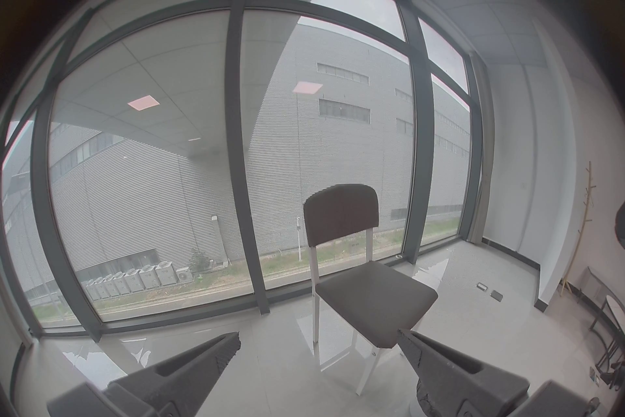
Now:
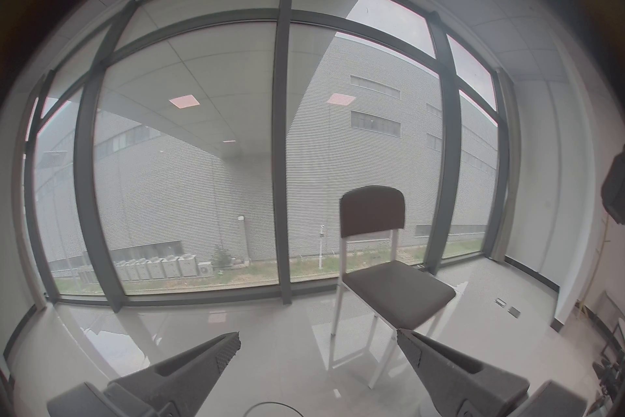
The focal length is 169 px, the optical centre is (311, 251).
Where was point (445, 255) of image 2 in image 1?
[422, 242]
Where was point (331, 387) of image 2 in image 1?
[318, 398]
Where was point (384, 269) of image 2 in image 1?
[361, 273]
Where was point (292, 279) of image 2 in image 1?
[269, 283]
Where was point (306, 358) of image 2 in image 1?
[290, 370]
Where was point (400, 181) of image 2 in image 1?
[372, 168]
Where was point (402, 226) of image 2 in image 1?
[375, 224]
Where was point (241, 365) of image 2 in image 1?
[225, 386]
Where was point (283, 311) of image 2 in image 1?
[262, 322]
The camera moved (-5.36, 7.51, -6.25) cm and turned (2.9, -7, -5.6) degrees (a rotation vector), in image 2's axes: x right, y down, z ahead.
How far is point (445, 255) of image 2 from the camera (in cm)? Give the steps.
Same point in image 1: (422, 242)
Lens distortion: too large to triangulate
Depth by eye ≈ 165.1 cm
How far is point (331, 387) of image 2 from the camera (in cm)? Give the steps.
Same point in image 1: (318, 398)
Lens distortion: too large to triangulate
Depth by eye ≈ 62.4 cm
